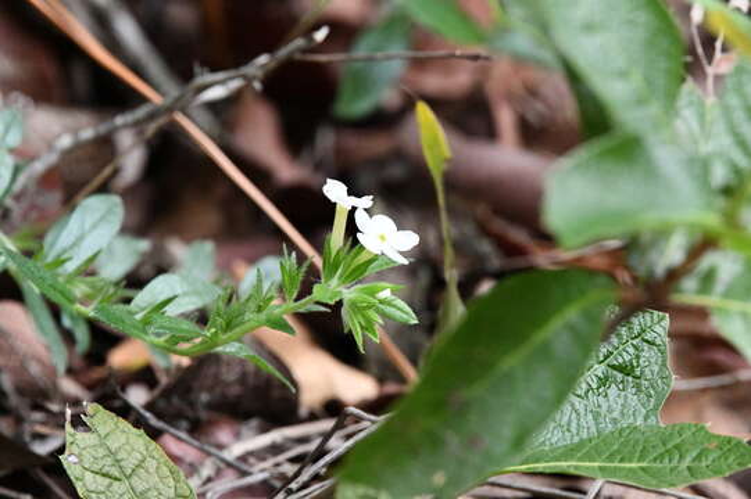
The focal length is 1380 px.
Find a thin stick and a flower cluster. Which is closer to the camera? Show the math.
Thin stick: pixel (397, 56), depth ~ 36.1 cm
Flower cluster: pixel (368, 225), depth ~ 27.4 cm
Comparison: 27.4 < 36.1
Closer: flower cluster
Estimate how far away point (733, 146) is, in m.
0.23
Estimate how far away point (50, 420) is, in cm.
37.4
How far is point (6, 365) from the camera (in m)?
0.38
